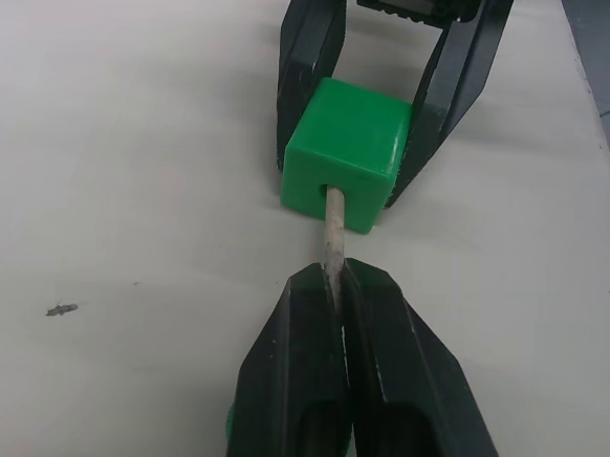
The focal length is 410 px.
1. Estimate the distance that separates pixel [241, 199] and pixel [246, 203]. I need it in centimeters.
0.2 centimeters
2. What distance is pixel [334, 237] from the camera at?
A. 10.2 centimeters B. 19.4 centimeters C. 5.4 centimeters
A
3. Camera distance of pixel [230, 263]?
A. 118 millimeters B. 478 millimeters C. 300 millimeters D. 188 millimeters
A
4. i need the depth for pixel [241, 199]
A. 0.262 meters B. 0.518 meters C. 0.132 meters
C
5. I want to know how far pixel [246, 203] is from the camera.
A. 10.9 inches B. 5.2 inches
B
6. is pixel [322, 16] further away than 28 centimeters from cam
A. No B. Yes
A
